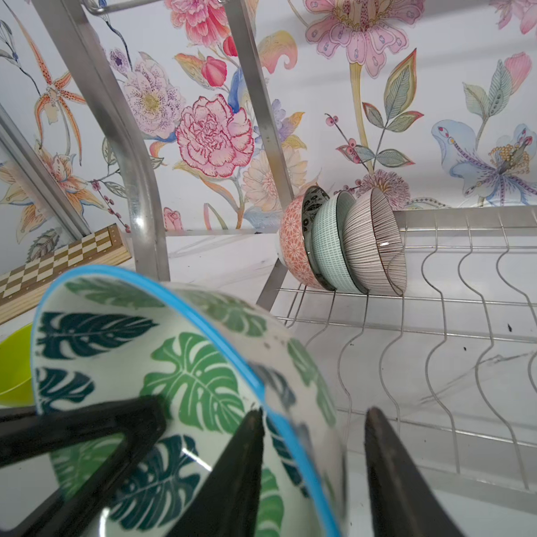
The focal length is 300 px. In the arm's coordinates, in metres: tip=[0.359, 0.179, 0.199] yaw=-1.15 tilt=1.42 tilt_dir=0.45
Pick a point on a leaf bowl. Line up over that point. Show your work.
Leaf bowl: at (129, 338)
Going straight down, the gripper lands: below the picture
Error right in the picture: about -0.068 m
Error up in the picture: about 0.032 m
Picture right, in the arm's axes = (cos(yaw), sin(yaw)) = (cos(-1.15), sin(-1.15)) = (0.408, -0.913)
Picture up, in the arm's axes = (-sin(yaw), cos(yaw)) = (0.913, 0.408)
Move = error right * picture right + error up * picture up = -0.068 * (0.408, -0.913) + 0.032 * (0.913, 0.408) = (0.001, 0.075) m
New position = tip + move = (0.359, 0.179) + (0.001, 0.075) = (0.360, 0.254) m
Distance to move = sqrt(0.001^2 + 0.075^2) = 0.075 m
Lined up to begin with (within 0.02 m)? 0.075 >= 0.02, so no
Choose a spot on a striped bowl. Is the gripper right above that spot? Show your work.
Striped bowl: at (373, 237)
Going straight down, the gripper lands: below the picture
Error right in the picture: about 0.050 m
Error up in the picture: about 0.189 m
Picture right, in the arm's axes = (cos(yaw), sin(yaw)) = (cos(-1.15), sin(-1.15)) = (0.408, -0.913)
Picture up, in the arm's axes = (-sin(yaw), cos(yaw)) = (0.913, 0.408)
Move = error right * picture right + error up * picture up = 0.050 * (0.408, -0.913) + 0.189 * (0.913, 0.408) = (0.193, 0.031) m
New position = tip + move = (0.359, 0.179) + (0.193, 0.031) = (0.552, 0.210) m
Distance to move = sqrt(0.193^2 + 0.031^2) = 0.195 m
Lined up (within 0.02 m)? 0.195 >= 0.02, so no
